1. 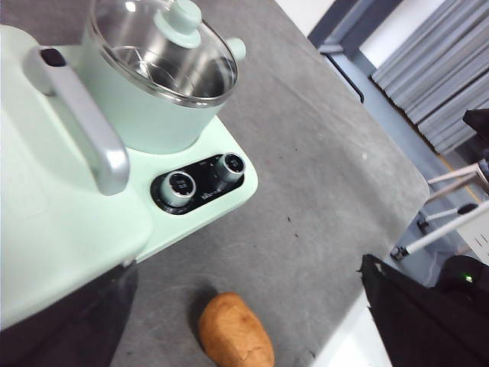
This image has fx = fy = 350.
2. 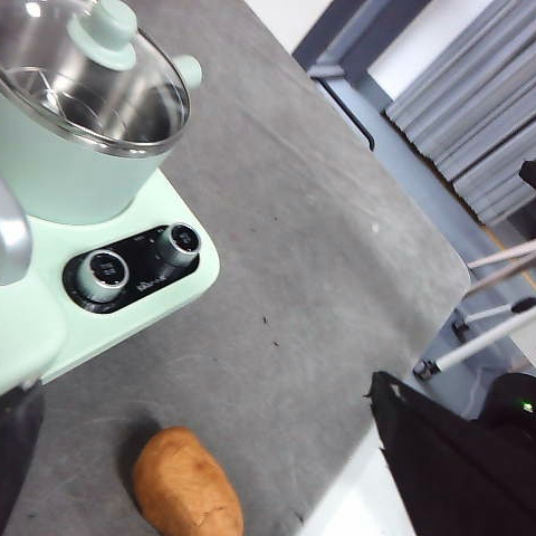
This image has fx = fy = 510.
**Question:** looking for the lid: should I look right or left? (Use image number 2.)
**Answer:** left

